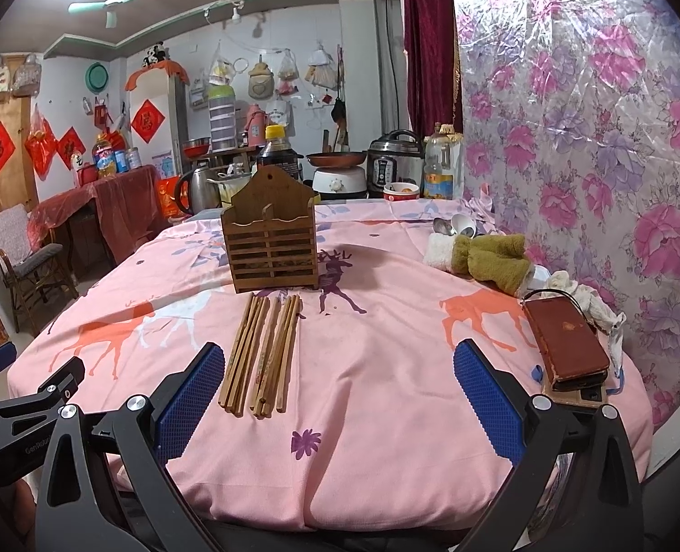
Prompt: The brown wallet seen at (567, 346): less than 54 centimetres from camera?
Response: yes

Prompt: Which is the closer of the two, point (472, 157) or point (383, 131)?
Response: point (472, 157)

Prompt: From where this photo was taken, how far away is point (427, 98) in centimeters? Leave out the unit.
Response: 100.2

